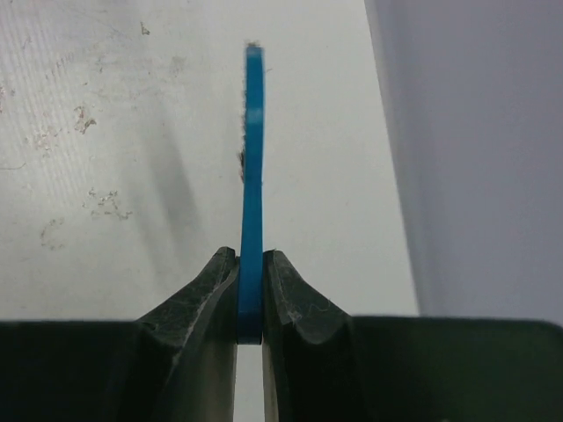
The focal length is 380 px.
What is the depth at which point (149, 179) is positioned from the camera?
0.325m

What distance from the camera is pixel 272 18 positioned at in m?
0.392

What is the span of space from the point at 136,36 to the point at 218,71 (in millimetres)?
78

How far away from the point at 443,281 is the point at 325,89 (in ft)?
0.997

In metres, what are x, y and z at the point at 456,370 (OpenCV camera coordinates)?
(0.014, 0.013, 0.031)

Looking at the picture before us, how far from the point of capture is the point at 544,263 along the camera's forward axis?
1.376 feet

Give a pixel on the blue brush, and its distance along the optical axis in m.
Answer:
(252, 168), 0.158 m

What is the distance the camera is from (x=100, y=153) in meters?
0.301

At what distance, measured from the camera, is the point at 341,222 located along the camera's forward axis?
45.5cm

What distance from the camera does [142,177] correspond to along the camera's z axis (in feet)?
1.055

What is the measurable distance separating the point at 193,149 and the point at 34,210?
13.9 centimetres

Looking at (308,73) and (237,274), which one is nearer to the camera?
(237,274)

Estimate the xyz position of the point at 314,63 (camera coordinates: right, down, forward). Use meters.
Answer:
(0.036, -0.163, 0.425)

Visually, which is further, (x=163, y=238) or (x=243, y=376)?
(x=243, y=376)

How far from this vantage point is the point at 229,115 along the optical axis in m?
0.367

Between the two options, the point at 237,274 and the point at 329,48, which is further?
the point at 329,48

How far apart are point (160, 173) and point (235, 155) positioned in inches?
3.04

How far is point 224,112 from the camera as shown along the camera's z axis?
36.4 cm
